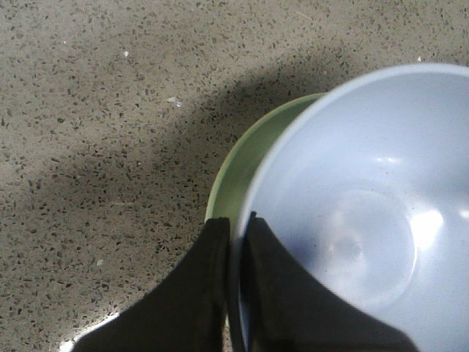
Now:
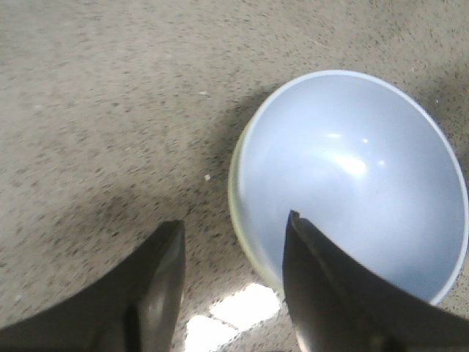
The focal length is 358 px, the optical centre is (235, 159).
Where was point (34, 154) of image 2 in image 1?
out of view
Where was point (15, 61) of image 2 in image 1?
out of view
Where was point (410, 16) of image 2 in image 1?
out of view
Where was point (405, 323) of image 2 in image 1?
on the gripper
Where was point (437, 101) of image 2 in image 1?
hidden
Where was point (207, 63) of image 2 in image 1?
[176, 61]
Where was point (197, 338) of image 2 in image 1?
out of view
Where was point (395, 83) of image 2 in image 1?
hidden
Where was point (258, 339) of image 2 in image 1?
out of view
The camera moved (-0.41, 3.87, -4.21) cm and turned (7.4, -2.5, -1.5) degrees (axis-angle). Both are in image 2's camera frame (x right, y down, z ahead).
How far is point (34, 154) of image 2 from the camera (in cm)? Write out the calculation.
In image 1: out of view, so can't triangulate
Estimated depth: about 22.8 cm
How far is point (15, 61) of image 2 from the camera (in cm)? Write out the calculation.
In image 1: out of view, so can't triangulate
Estimated depth: about 23.8 cm
